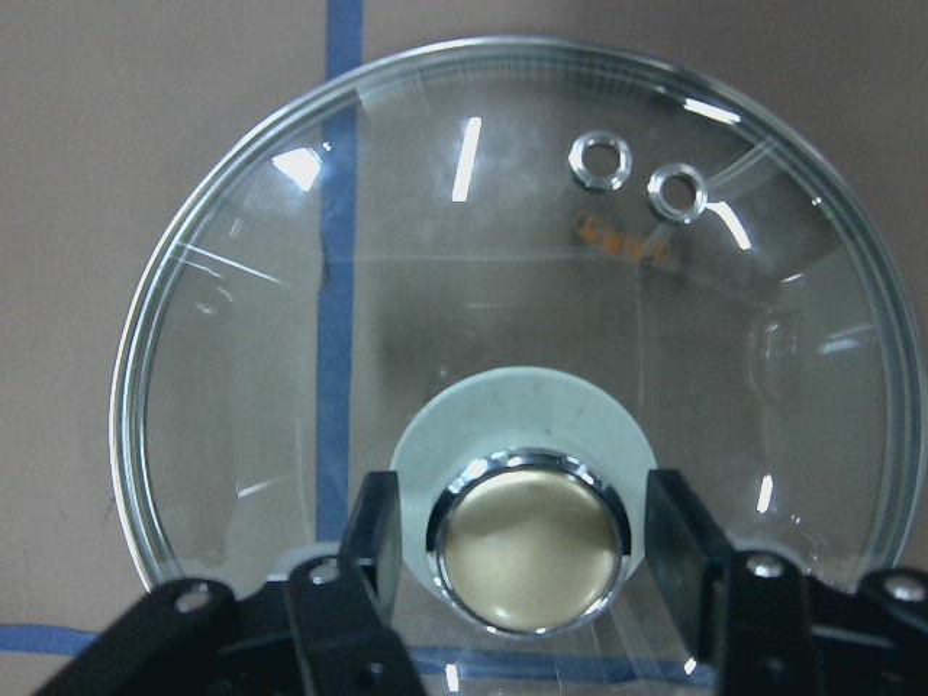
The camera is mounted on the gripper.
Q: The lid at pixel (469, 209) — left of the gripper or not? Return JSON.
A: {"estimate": true}
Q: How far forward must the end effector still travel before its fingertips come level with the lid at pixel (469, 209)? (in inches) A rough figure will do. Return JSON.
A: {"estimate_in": 2}
